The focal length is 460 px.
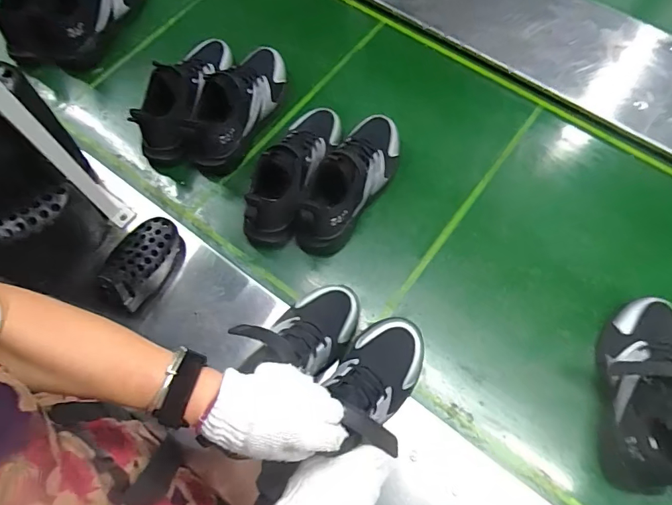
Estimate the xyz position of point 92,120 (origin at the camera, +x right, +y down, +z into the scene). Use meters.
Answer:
(-0.439, -0.238, 0.827)

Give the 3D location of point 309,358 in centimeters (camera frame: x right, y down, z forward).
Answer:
(-3.2, 12.5, 54.5)

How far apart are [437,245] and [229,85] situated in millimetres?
407

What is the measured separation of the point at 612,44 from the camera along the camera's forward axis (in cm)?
83.3

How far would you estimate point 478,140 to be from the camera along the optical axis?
0.780 metres

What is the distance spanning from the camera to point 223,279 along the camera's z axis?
664 millimetres

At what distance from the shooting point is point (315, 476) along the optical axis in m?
0.449

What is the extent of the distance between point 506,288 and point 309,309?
0.302 m

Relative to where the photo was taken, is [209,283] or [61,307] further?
[209,283]

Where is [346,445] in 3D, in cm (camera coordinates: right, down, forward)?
(1.1, 19.9, 47.3)

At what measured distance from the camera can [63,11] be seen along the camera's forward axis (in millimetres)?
847

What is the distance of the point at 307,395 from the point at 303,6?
0.740m

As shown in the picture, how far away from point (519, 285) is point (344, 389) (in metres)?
0.333

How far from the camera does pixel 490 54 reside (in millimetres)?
840

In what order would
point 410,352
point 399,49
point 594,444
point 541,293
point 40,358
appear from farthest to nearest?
1. point 399,49
2. point 541,293
3. point 594,444
4. point 410,352
5. point 40,358

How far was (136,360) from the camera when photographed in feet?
1.308

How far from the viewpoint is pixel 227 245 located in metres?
0.716

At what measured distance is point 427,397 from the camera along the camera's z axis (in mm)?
610

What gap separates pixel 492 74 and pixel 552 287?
1.314 ft

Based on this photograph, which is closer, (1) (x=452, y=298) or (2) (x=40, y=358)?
(2) (x=40, y=358)

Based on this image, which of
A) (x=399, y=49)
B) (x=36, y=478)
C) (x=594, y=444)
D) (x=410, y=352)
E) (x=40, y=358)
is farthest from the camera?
(x=399, y=49)

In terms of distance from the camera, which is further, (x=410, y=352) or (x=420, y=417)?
(x=420, y=417)

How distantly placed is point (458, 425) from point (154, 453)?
0.373 meters
